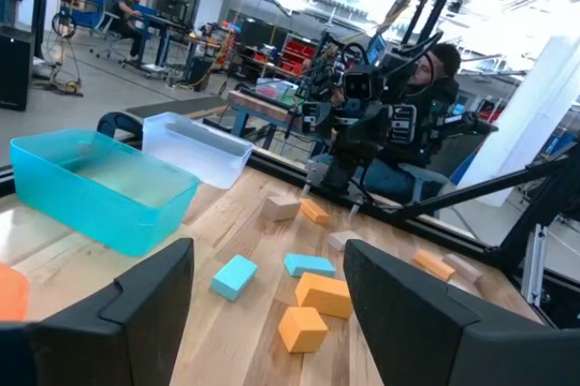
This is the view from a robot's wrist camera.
**Question:** If the gripper moves 9.2 centimeters straight forward, do its fingertips undershoot the position level with the orange cube at pixel (302, 328)?
**Answer:** yes

**Question:** State whether the teal bin at pixel (114, 176) lies to the right or left of the orange cube at pixel (302, 328) as seen in the image.
**Answer:** left

**Question:** which direction in depth does the orange cube at pixel (302, 328) travel to get to the teal bin at pixel (114, 176): farther from the camera or closer to it?
**Answer:** farther

